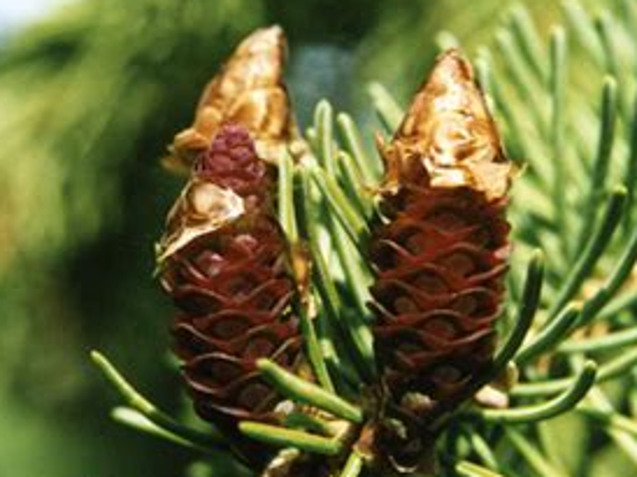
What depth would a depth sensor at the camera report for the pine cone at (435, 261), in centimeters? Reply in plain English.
Close to 10.7 centimetres.
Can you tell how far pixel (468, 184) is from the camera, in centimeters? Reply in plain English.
10.6 centimetres, roughly.
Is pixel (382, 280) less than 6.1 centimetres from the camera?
nope
